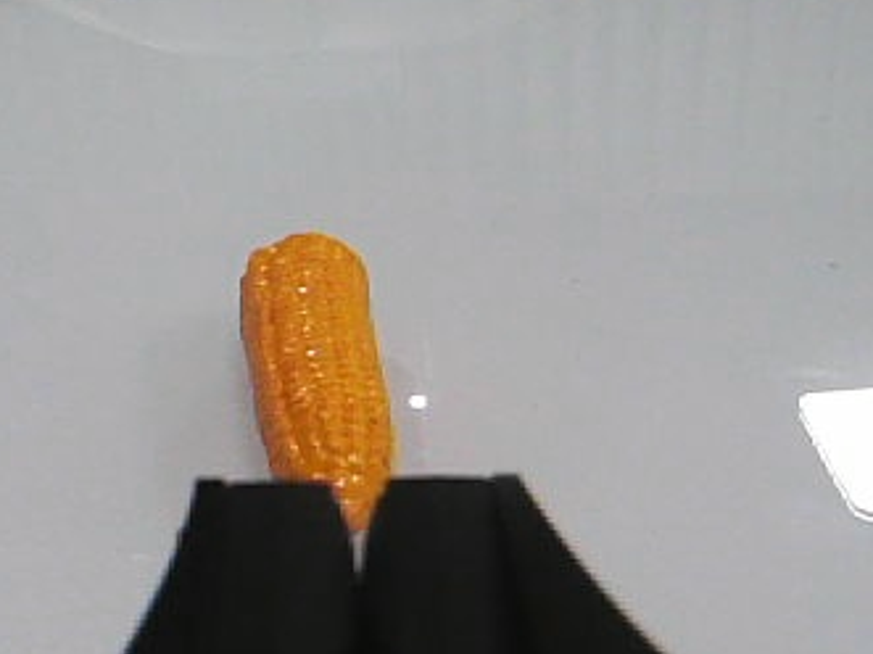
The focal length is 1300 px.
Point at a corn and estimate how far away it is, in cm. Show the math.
Pixel: (309, 341)
Edges: (253, 395), (380, 372)
Apparent size = √((380 - 253)² + (395 - 372)²) = 129 px
Physical size ≈ 4.0 cm
Depth = focal length × physical size / apparent size = 1300 × 4.0 / 129 = 40.3 cm
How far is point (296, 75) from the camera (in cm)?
72.1
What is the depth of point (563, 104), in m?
0.664
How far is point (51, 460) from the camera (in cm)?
42.4
